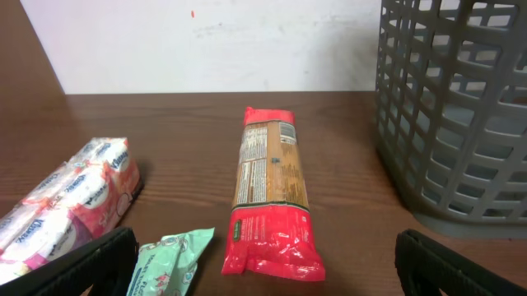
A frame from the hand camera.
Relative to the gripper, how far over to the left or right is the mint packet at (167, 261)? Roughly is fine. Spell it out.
eight centimetres to the left
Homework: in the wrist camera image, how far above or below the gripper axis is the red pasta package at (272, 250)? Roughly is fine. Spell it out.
twelve centimetres down
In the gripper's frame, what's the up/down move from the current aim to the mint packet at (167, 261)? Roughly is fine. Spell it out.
eleven centimetres down
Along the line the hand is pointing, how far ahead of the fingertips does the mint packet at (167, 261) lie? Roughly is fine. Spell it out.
eight centimetres
